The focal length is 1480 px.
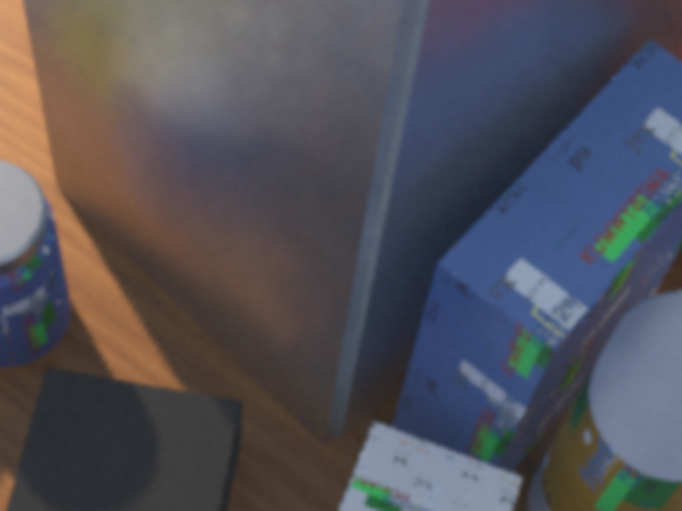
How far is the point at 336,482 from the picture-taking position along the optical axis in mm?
796

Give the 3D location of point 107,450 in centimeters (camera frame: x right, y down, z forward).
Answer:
(-11.4, 9.6, 73.0)

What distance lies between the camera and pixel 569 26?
59.8 centimetres

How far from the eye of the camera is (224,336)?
0.81 metres

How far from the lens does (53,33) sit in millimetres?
715

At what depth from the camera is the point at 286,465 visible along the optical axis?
2.619 feet

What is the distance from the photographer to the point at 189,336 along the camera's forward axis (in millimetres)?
830

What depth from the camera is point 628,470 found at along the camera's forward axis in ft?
2.15

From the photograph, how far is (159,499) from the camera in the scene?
71.9 cm

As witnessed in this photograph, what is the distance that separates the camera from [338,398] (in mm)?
753
